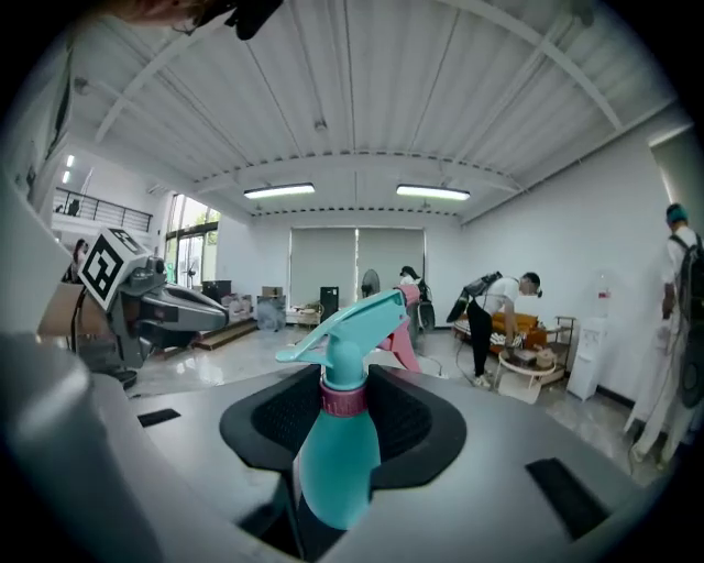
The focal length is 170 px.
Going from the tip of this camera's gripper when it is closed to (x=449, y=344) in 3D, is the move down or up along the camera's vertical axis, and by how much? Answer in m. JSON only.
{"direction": "down", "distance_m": 1.159}

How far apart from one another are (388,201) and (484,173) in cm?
191.8

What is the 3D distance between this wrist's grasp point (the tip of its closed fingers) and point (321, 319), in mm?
3403

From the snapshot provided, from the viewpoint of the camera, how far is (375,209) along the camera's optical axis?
3.77 meters

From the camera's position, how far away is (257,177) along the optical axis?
2065 millimetres

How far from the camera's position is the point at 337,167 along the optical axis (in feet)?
6.38

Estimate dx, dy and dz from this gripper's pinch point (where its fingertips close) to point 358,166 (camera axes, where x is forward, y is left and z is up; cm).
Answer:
(182.2, -9.3, 157.5)

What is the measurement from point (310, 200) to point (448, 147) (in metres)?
2.73

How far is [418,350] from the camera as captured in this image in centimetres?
269.0

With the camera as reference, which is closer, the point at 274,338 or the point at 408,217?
the point at 274,338

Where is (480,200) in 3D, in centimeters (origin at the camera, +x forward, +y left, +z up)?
(275.7, -268.5, 170.6)

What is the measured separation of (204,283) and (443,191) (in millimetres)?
5242

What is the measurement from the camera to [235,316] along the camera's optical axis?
332.2 centimetres

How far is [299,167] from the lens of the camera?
196.7 cm

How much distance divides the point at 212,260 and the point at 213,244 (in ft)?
1.61

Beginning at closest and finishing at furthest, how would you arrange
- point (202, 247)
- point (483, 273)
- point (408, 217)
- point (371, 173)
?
point (371, 173) → point (483, 273) → point (408, 217) → point (202, 247)

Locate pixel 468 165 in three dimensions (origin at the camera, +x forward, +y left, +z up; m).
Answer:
(1.831, -1.696, 1.703)

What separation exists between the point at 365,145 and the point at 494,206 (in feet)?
8.71

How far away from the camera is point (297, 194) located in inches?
118.48

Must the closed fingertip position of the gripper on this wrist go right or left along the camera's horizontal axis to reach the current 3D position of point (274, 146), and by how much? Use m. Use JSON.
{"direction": "left", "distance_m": 0.986}

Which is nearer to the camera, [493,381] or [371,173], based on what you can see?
[493,381]

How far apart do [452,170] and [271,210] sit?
12.778 ft

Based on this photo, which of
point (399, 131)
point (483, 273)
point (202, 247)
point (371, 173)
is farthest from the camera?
point (202, 247)

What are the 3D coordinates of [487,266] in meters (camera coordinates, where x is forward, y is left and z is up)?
(2.932, -2.879, 0.329)

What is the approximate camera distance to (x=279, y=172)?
2007 millimetres

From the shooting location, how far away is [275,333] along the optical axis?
3.35 metres

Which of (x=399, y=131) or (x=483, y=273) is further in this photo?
(x=483, y=273)
